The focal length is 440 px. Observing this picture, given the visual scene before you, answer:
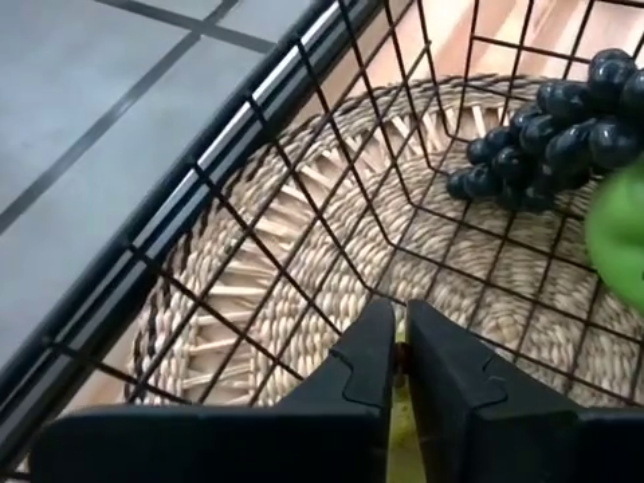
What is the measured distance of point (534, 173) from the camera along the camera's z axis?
203mm

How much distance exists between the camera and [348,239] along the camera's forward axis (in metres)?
0.249

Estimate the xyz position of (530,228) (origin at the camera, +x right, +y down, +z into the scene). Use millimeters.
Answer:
(117, -7, 233)

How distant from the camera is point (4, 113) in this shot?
5.873 ft

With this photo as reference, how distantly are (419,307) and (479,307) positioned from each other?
0.450ft

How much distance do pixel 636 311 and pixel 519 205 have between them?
0.077 metres

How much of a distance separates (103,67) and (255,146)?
1845 millimetres

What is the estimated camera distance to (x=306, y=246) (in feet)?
0.835

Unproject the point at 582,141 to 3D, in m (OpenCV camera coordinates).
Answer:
(0.105, -0.040, 0.164)

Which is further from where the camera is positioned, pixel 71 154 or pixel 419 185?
pixel 71 154

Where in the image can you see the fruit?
(399, 395)

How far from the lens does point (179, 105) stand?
5.331ft

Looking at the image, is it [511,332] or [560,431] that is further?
[511,332]

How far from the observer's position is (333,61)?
12.75 inches

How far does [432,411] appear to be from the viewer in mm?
74

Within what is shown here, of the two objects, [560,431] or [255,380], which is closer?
[560,431]

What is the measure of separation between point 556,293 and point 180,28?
2.007m

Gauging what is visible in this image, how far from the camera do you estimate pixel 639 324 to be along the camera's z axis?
196 mm
